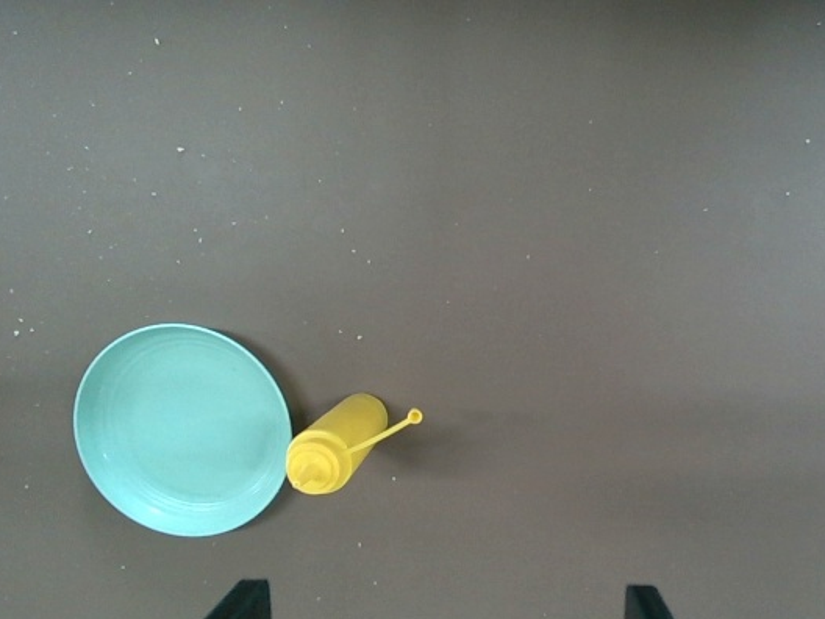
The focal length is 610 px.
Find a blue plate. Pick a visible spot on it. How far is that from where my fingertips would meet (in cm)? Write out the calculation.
Where the fingertips would meet: at (453, 597), depth ≈ 16.4 cm
Blue plate: at (182, 422), depth ≈ 56.0 cm
Forward = object depth - fingertip depth = 56.0 - 16.4 = 39.6 cm
Right of the fingertips ≈ -27.9 cm
Down from the fingertips ≈ -1.8 cm
Total distance = √(forward² + right² + down²) = √(39.6² + (-27.9)² + (-1.8)²) = 48.5 cm
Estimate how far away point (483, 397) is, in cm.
55.7
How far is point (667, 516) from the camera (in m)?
0.573
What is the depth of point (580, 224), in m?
0.530
